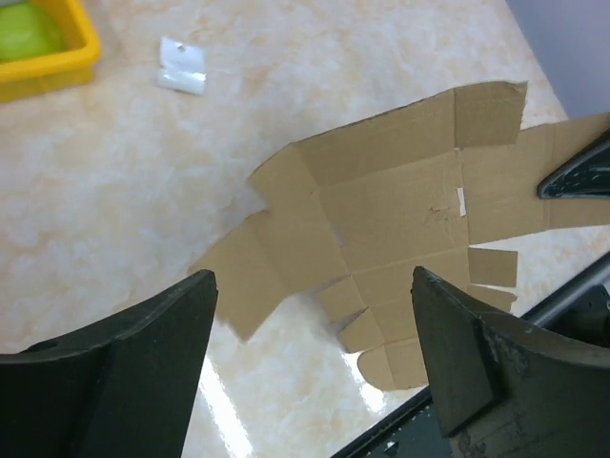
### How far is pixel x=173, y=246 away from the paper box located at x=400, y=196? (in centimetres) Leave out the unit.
25.2

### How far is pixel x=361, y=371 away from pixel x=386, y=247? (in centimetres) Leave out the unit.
16.8

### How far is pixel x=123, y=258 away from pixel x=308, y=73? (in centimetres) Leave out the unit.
33.5

